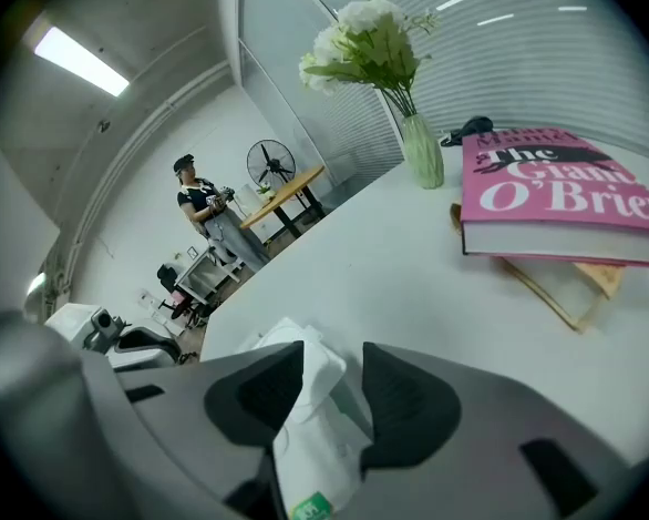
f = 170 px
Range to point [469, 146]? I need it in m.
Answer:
0.146 m, roughly.
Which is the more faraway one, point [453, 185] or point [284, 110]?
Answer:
Point [284, 110], I'd say.
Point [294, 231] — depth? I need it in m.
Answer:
Looks like 1.590 m.
